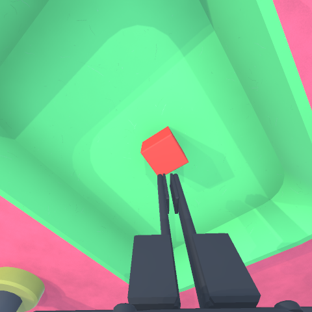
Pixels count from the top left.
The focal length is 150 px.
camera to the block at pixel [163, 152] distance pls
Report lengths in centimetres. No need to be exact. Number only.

12

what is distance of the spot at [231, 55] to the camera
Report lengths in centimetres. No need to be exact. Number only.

11

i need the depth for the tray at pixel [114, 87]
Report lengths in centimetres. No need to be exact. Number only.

12

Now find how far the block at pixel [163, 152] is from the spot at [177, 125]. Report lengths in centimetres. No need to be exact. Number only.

4

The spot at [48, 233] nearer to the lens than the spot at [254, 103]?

No

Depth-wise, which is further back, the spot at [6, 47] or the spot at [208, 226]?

spot at [208, 226]

